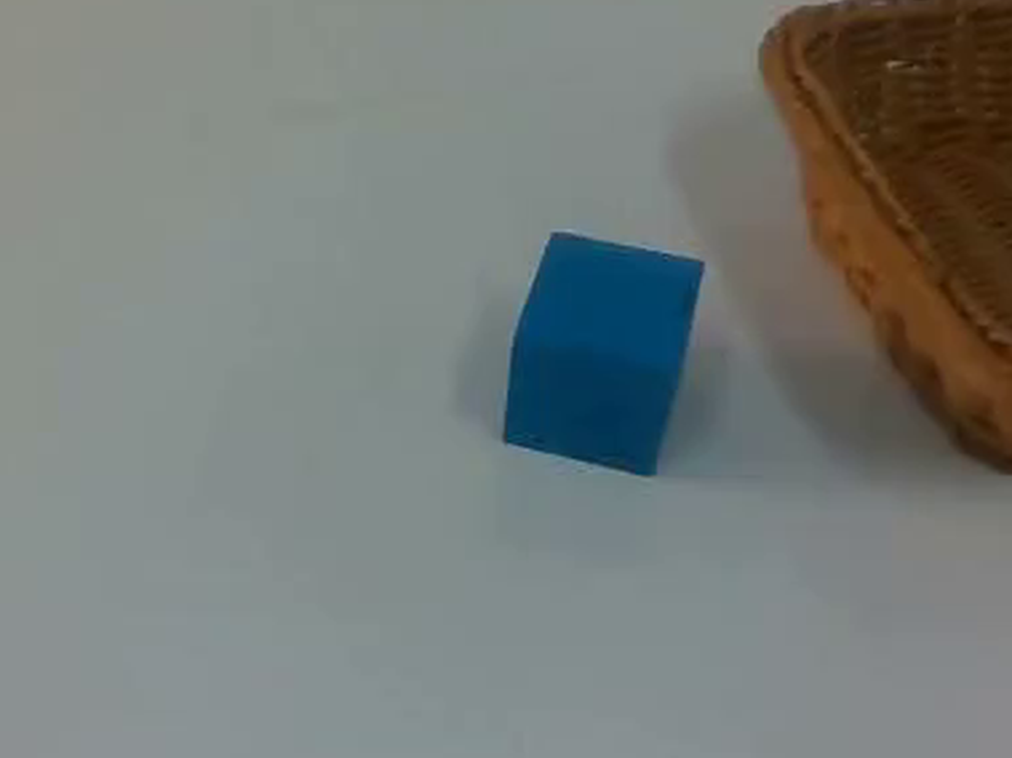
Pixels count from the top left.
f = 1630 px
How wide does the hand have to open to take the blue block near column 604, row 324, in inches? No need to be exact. roughly 2in
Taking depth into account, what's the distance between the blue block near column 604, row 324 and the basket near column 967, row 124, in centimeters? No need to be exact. roughly 20cm
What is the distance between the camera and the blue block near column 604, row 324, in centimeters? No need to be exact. roughly 49cm
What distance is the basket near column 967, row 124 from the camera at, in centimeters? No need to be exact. roughly 59cm
